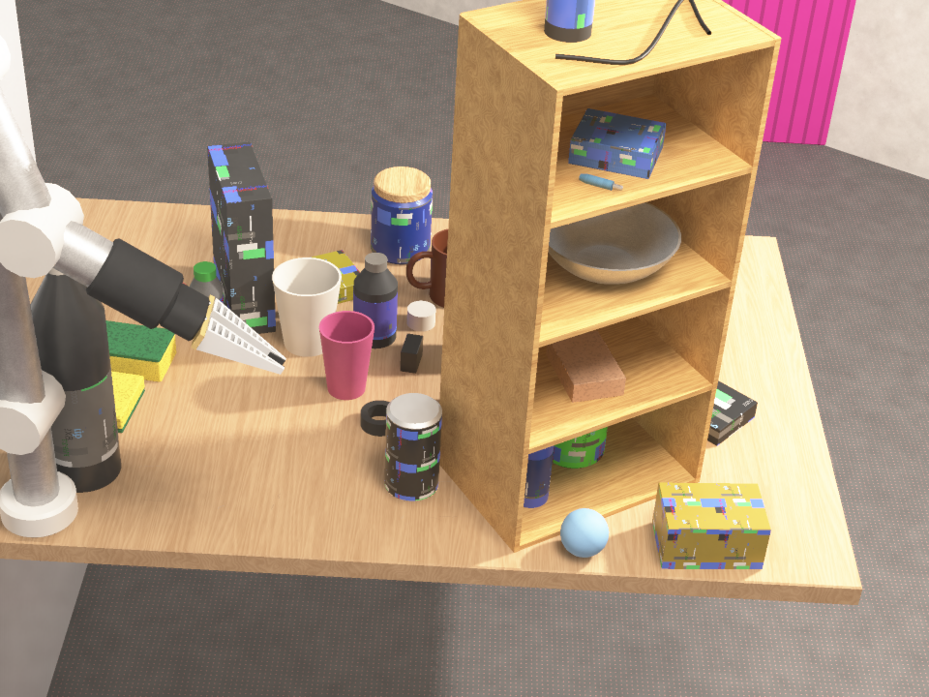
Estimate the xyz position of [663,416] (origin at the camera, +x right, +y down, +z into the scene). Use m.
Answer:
(0.250, 0.086, 1.972)

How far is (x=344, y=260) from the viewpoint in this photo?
7.428 feet

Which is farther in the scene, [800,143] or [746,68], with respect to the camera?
[800,143]

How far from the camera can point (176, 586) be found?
9.388 ft

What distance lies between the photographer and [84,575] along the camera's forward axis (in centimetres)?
287.1

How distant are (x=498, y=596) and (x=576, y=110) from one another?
4.383ft

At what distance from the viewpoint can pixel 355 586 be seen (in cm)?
288.4

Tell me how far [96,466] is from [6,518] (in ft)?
0.397

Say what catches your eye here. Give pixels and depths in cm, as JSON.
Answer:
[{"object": "bottle", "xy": [377, 298], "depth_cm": 209.3}, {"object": "ball", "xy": [584, 532], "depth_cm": 180.0}]

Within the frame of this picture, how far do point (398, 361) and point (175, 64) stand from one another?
104.23 inches

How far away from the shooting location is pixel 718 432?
199.7 centimetres

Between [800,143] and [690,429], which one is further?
[800,143]

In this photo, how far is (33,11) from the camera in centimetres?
475.7

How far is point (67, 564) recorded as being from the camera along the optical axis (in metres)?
2.737

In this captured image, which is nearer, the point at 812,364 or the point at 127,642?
the point at 127,642

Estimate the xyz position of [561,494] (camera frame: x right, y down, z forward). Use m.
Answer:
(0.119, 0.178, 1.912)

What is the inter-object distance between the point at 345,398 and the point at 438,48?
280.9 cm

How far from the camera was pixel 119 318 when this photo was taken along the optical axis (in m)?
2.169
